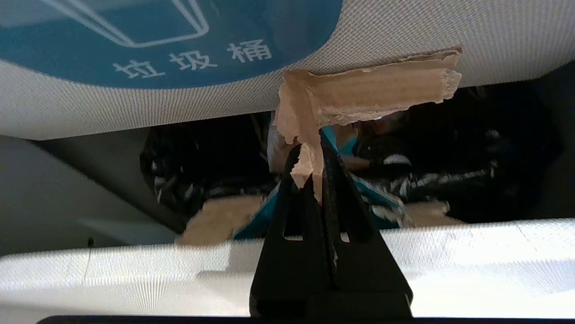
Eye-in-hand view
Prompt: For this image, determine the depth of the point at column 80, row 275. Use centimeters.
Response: The camera is 14.1 cm from the point at column 80, row 275.

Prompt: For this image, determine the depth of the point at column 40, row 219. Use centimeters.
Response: The camera is 25.9 cm from the point at column 40, row 219.

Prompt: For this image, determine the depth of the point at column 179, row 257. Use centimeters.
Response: The camera is 13.6 cm from the point at column 179, row 257.

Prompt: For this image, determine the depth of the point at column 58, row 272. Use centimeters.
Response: The camera is 14.3 cm from the point at column 58, row 272.

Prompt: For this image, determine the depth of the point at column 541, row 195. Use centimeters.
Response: The camera is 23.9 cm from the point at column 541, row 195.

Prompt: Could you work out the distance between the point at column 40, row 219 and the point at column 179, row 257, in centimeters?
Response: Estimated: 21.1 cm.

